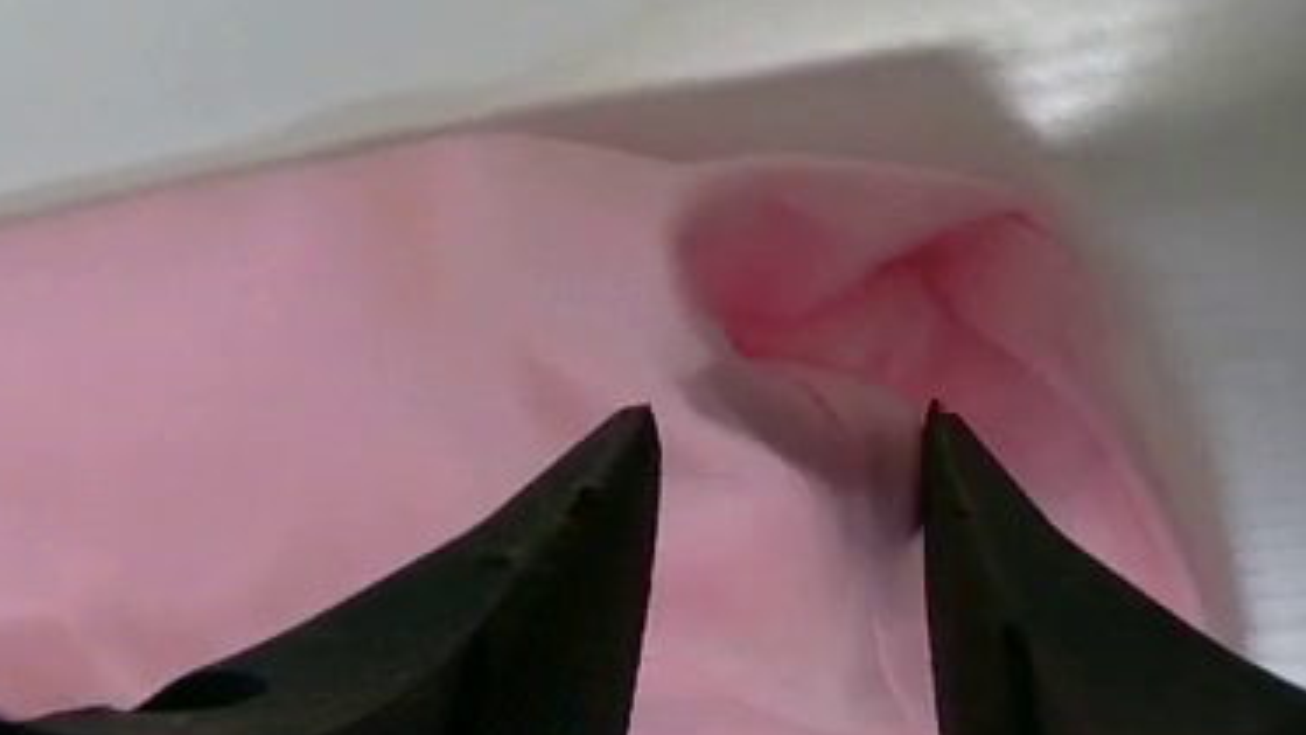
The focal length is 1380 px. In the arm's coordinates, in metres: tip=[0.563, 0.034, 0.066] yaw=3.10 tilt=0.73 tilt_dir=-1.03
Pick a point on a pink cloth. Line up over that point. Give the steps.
Pink cloth: at (43, 463)
Spot straight below the gripper: (939, 326)
Gap right in the image ≈ -0.198 m
Gap up in the image ≈ -0.058 m
Image right, in the arm's axes = (cos(yaw), sin(yaw)) = (cos(3.10), sin(3.10)) = (-0.999, 0.042)
Image up, in the arm's axes = (-sin(yaw), cos(yaw)) = (-0.042, -0.999)
Move = gap right × image right + gap up × image up = -0.198 × (-0.999, 0.042) + (-0.058) × (-0.042, -0.999) = (0.200, 0.050) m
New position = tip + move = (0.563, 0.034) + (0.200, 0.050) = (0.763, 0.084) m
Distance to move = √(0.200² + 0.050²) = 0.206 m
Lined up already (within 0.02 m)? 0.206 ≥ 0.02, so no
